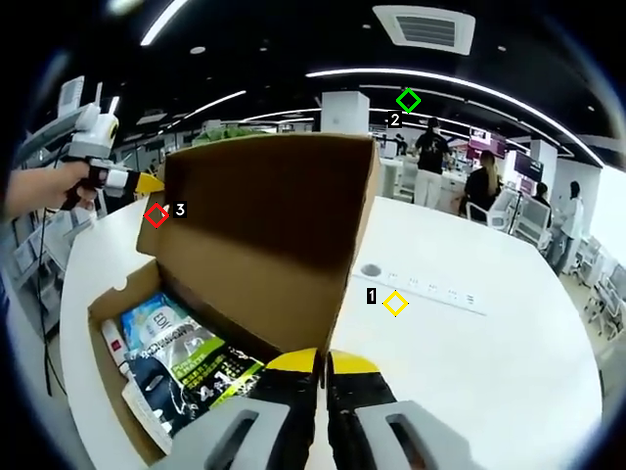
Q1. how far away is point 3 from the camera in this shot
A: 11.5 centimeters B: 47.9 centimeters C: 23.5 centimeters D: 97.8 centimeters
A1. C: 23.5 centimeters

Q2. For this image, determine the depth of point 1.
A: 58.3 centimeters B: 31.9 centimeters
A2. B: 31.9 centimeters

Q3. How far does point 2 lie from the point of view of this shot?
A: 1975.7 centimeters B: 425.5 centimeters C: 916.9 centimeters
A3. B: 425.5 centimeters

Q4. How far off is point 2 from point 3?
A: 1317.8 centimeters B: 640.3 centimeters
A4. B: 640.3 centimeters

